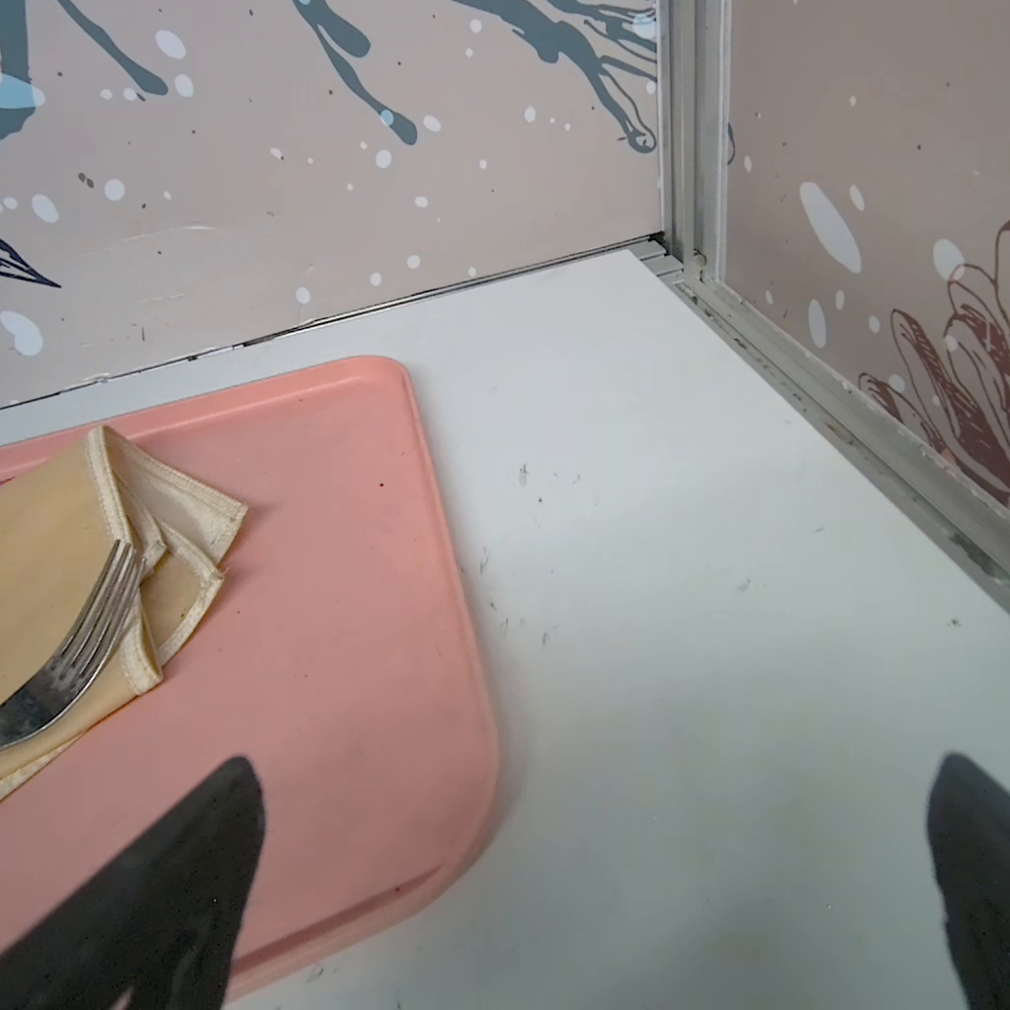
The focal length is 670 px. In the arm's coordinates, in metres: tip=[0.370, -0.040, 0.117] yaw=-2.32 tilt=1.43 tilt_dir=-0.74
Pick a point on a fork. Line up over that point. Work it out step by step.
Fork: at (64, 687)
Going straight down, the gripper lands: below the image
Error right in the image ≈ -0.188 m
Error up in the image ≈ 0.085 m
Image right, in the arm's axes = (cos(yaw), sin(yaw)) = (cos(-2.32), sin(-2.32)) = (-0.681, -0.732)
Image up, in the arm's axes = (-sin(yaw), cos(yaw)) = (0.732, -0.681)
Move = error right × image right + error up × image up = -0.188 × (-0.681, -0.732) + 0.085 × (0.732, -0.681) = (0.190, 0.080) m
Target = tip + move = (0.370, -0.040) + (0.190, 0.080) = (0.560, 0.040) m
Length of the move = √(0.190² + 0.080²) = 0.206 m
Lined up to begin with (within 0.02 m)? 0.206 ≥ 0.02, so no
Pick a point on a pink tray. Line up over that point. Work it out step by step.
Pink tray: at (372, 543)
Going straight down, the gripper lands: below the image
Error right in the image ≈ -0.101 m
Error up in the image ≈ 0.149 m
Image right, in the arm's axes = (cos(yaw), sin(yaw)) = (cos(-2.32), sin(-2.32)) = (-0.681, -0.732)
Image up, in the arm's axes = (-sin(yaw), cos(yaw)) = (0.732, -0.681)
Move = error right × image right + error up × image up = -0.101 × (-0.681, -0.732) + 0.149 × (0.732, -0.681) = (0.178, -0.028) m
Target = tip + move = (0.370, -0.040) + (0.178, -0.028) = (0.548, -0.068) m
Length of the move = √(0.178² + (-0.028)²) = 0.180 m
Lined up to begin with (within 0.02 m)? 0.180 ≥ 0.02, so no
